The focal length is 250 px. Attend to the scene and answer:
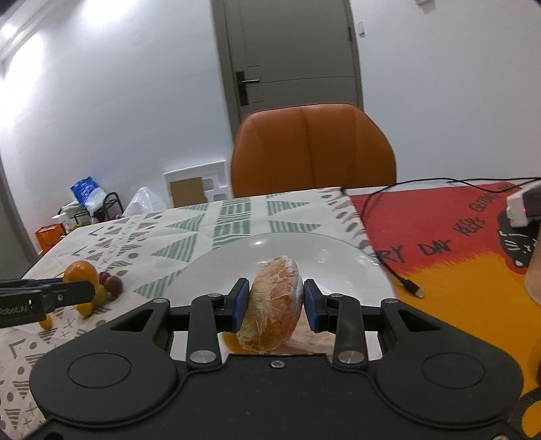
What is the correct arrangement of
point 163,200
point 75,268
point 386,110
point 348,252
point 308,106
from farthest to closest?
point 163,200
point 386,110
point 308,106
point 348,252
point 75,268

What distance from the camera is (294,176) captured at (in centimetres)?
72.3

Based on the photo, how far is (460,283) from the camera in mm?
226

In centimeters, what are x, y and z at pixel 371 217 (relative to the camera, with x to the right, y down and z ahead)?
(14.9, -1.0, 38.3)

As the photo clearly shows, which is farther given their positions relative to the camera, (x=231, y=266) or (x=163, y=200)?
(x=163, y=200)

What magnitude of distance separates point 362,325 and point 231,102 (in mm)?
1662

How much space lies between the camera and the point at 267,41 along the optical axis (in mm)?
1299

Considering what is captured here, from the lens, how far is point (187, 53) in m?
1.304

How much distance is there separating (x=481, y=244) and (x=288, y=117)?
2.012 ft

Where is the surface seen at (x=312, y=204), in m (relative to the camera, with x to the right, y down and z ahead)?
(0.059, -0.032, 0.430)

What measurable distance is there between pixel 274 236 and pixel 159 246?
0.204m

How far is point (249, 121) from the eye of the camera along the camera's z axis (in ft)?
2.242

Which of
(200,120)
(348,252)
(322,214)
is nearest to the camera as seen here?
(348,252)

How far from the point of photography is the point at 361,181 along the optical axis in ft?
2.364

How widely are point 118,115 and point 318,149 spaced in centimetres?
158.1

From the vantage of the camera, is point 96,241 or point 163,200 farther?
point 163,200

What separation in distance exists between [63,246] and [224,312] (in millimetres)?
596

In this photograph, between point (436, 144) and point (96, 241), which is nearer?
point (96, 241)

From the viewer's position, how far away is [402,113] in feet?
3.454

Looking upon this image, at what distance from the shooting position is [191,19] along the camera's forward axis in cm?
118.7

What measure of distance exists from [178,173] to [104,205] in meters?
0.642

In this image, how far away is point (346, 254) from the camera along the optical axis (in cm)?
24.6

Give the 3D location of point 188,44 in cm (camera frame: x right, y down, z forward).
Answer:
(-58.5, -117.2, 127.7)
